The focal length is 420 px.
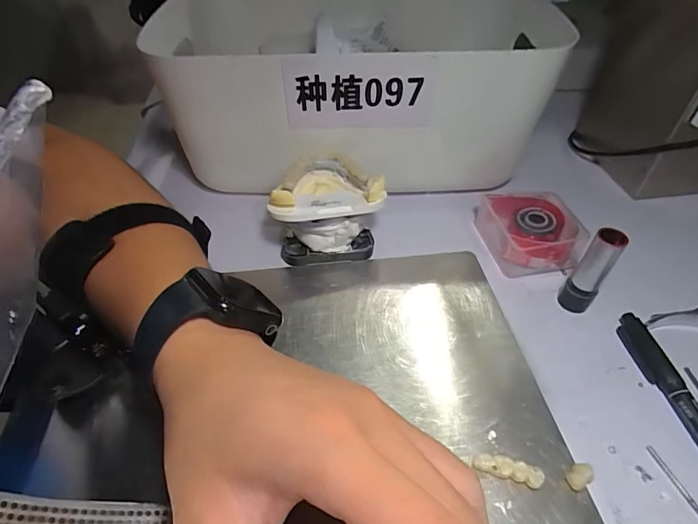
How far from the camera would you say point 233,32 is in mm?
495

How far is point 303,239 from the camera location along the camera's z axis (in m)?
0.304

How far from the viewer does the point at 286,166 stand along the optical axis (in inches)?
12.47

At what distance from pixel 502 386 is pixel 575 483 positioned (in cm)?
5.5

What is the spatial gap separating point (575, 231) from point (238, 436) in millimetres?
253

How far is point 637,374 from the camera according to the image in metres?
0.246

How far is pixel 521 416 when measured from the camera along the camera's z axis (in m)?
0.226

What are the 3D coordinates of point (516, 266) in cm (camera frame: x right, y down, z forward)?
(11.8, 0.3, 30.0)

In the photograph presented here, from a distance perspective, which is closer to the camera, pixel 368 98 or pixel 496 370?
pixel 496 370

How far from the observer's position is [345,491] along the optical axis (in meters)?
0.119

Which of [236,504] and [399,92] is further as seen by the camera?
[399,92]

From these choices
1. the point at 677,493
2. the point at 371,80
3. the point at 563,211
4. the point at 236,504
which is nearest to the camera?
the point at 236,504

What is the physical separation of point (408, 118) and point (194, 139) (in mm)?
155

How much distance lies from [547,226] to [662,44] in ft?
0.811

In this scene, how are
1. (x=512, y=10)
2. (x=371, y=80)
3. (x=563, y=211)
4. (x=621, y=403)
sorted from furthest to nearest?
1. (x=512, y=10)
2. (x=563, y=211)
3. (x=371, y=80)
4. (x=621, y=403)

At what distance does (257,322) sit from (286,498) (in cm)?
8.3

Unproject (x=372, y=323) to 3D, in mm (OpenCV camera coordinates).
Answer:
(15, 40, 277)

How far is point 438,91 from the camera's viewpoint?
285 millimetres

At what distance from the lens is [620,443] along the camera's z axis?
22.0cm

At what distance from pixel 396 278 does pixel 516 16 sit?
0.933 feet

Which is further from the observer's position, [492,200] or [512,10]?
[512,10]

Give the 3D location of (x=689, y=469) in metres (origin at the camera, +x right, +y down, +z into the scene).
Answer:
(0.165, 0.101, 0.210)

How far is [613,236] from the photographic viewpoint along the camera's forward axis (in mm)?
243
